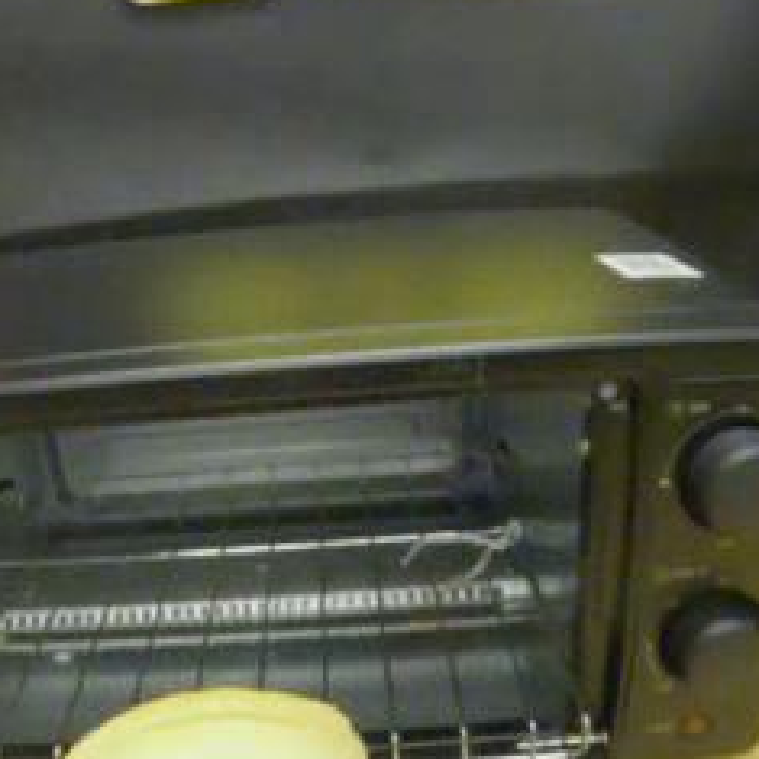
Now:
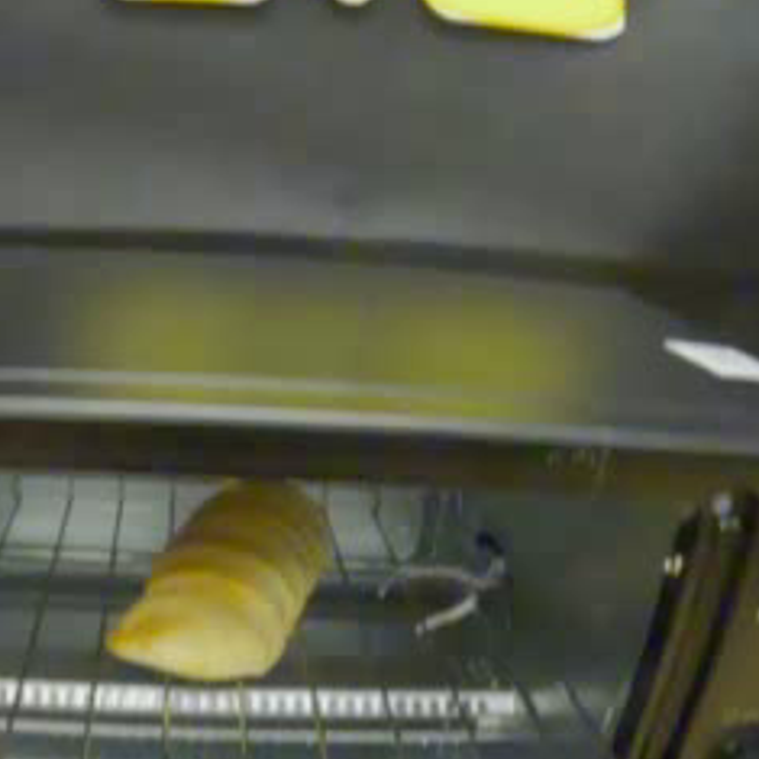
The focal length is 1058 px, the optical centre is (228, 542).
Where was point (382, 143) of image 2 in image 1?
[405, 99]
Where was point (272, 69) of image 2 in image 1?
[291, 47]
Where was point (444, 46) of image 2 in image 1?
[445, 1]
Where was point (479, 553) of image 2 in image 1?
[486, 457]
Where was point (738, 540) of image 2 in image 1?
[629, 420]
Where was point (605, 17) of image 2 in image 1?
out of view
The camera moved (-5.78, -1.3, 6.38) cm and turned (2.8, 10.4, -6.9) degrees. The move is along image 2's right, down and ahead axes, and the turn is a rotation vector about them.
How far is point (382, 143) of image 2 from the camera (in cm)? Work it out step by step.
Same point in image 1: (405, 99)
Lens distortion: too large to triangulate
Estimated depth ≈ 58.8 cm
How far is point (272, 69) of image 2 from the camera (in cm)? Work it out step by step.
Same point in image 1: (291, 47)
Lens distortion: too large to triangulate
Estimated depth ≈ 57.2 cm
